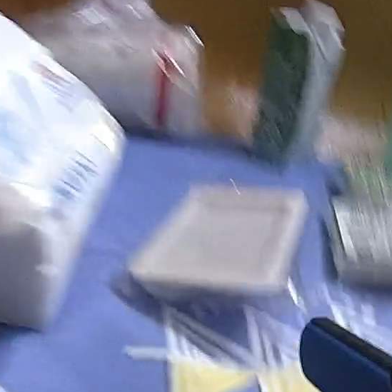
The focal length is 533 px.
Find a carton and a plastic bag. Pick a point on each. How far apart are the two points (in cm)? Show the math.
Carton: at (301, 82), depth ≈ 39.3 cm
Plastic bag: at (125, 61), depth ≈ 39.1 cm
Gap across the image ≈ 13.6 cm
Depth gap = 39.3 − 39.1 = 0.2 cm
Distance = √(gap across the image² + depth gap²) = √(13.6² + 0.2²) = 13.6 cm
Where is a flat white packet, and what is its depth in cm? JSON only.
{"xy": [219, 243], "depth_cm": 24.9}
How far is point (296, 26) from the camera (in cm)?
38.6
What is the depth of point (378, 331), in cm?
22.5
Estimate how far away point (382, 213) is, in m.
0.309
